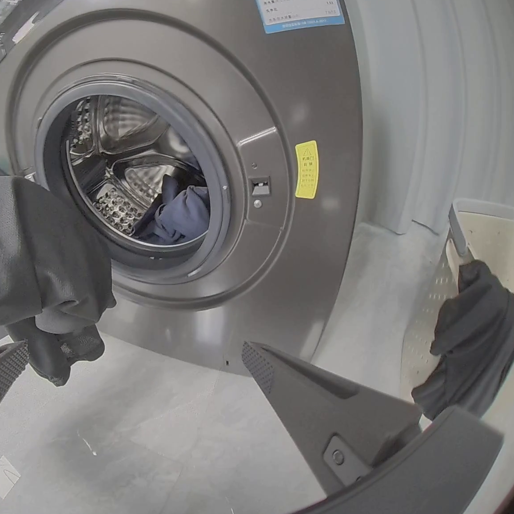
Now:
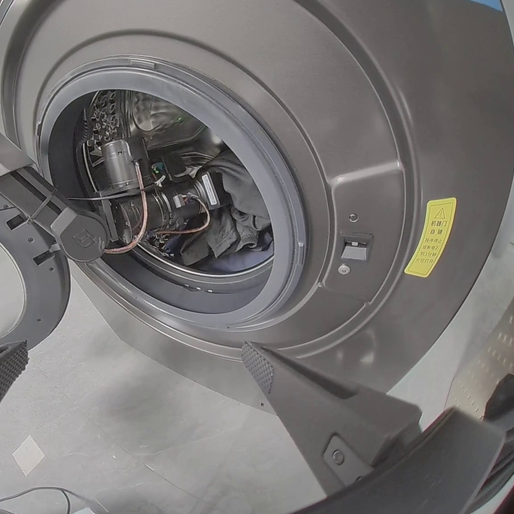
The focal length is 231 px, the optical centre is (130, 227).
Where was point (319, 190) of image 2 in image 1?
[231, 152]
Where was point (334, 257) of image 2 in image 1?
[250, 196]
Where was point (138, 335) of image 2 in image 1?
[111, 315]
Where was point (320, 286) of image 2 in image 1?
[246, 222]
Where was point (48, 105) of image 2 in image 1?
[51, 105]
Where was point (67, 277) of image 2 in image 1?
hidden
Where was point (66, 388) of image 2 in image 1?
[43, 379]
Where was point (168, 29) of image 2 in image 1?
[141, 60]
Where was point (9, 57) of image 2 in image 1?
[22, 66]
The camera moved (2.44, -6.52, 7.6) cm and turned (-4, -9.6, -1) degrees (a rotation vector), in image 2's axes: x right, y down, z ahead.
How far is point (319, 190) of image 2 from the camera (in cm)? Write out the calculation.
Match in image 1: (231, 152)
Lens distortion: too large to triangulate
Depth by eye ≈ 11.2 cm
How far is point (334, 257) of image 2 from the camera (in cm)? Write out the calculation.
Match in image 1: (250, 196)
Lens distortion: too large to triangulate
Depth by eye ≈ 12.4 cm
